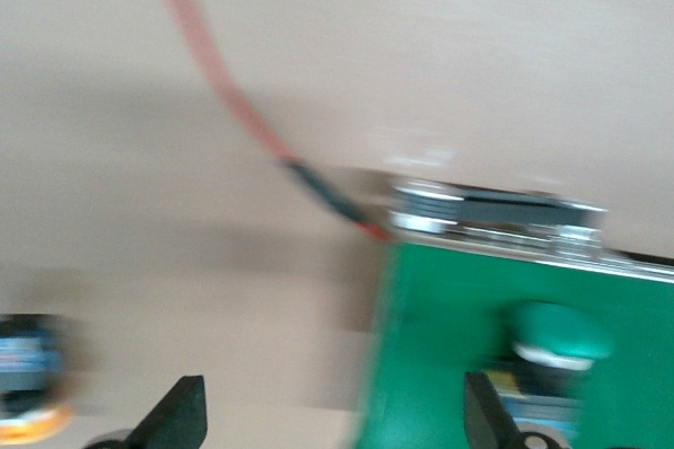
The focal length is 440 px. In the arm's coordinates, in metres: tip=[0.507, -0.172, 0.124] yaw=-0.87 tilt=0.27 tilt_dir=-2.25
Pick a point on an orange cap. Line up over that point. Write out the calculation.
Orange cap: pixel (32, 428)
Where the gripper would land: (337, 242)
Error right in the image ≈ -0.211 m
Error up in the image ≈ -0.115 m
Image right, in the arm's axes = (cos(yaw), sin(yaw)) = (cos(-0.87), sin(-0.87)) = (0.645, -0.764)
Image up, in the arm's axes = (-sin(yaw), cos(yaw)) = (0.764, 0.645)
Move = error right * image right + error up * image up = -0.211 * (0.645, -0.764) + (-0.115) * (0.764, 0.645) = (-0.224, 0.087) m
Target = tip + move = (0.507, -0.172) + (-0.224, 0.087) = (0.283, -0.085) m
Length of the move = sqrt((-0.224)^2 + 0.087^2) = 0.240 m
Lined up before the move (within 0.02 m)? 0.240 >= 0.02, so no
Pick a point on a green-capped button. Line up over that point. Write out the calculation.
Green-capped button: pixel (553, 344)
Where the gripper would land: (337, 242)
Error right in the image ≈ 0.112 m
Error up in the image ≈ -0.029 m
Image right, in the arm's axes = (cos(yaw), sin(yaw)) = (cos(-0.87), sin(-0.87)) = (0.645, -0.764)
Image up, in the arm's axes = (-sin(yaw), cos(yaw)) = (0.764, 0.645)
Move = error right * image right + error up * image up = 0.112 * (0.645, -0.764) + (-0.029) * (0.764, 0.645) = (0.050, -0.104) m
Target = tip + move = (0.507, -0.172) + (0.050, -0.104) = (0.557, -0.276) m
Length of the move = sqrt(0.050^2 + (-0.104)^2) = 0.115 m
Lined up before the move (within 0.02 m)? 0.115 >= 0.02, so no
